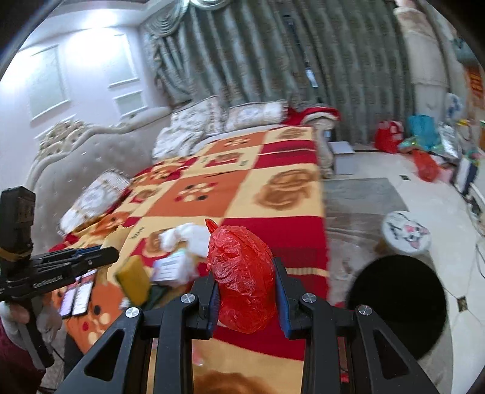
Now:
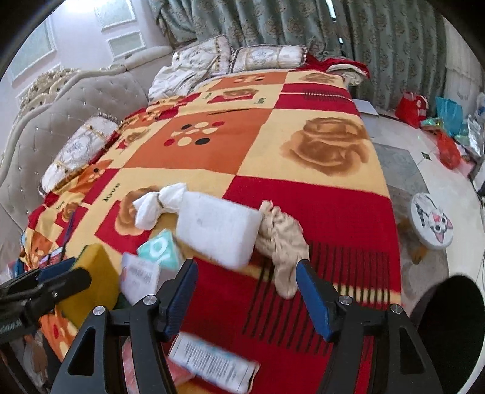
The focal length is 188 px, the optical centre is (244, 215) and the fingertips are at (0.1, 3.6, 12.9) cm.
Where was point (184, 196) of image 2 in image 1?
[193, 228]
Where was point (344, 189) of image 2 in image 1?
[288, 217]
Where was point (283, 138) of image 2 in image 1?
[255, 191]
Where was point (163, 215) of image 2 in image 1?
[179, 242]
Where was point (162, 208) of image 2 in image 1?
[179, 238]
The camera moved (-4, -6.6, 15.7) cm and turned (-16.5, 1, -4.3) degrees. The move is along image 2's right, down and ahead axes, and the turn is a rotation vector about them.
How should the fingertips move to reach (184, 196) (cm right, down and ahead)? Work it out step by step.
In image 1: (193, 228)
Lens distortion: too large to triangulate
Depth by eye ≈ 19.7 cm
Right of the camera ≈ -6.5 cm
Down from the camera ≈ -2.1 cm
Offset = (right, down, depth) - fingertips = (-6.5, -2.1, 19.7) - (0.1, 3.6, 12.9) = (-6.6, -5.7, 6.8) cm
Between the fingers? no
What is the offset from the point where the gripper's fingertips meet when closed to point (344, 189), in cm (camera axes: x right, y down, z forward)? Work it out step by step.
In image 1: (288, 217)
Lens distortion: too large to triangulate
Depth by eye ≈ 22.2 cm
Right of the camera ≈ 13.3 cm
Down from the camera ≈ -3.5 cm
Offset = (right, down, depth) - fingertips = (13.3, -3.5, 22.2) - (0.1, 3.6, 12.9) = (13.2, -7.1, 9.3) cm
Between the fingers? no
